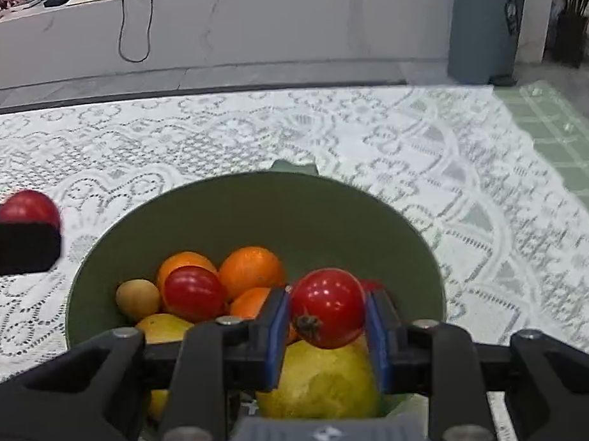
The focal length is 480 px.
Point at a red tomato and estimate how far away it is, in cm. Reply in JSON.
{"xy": [327, 308], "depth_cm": 14.2}
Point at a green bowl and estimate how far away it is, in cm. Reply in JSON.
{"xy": [400, 230], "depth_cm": 27.3}
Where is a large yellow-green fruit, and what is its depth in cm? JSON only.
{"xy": [320, 381], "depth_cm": 21.0}
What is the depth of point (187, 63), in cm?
171.8
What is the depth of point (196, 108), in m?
0.569
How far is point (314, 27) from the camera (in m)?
1.676
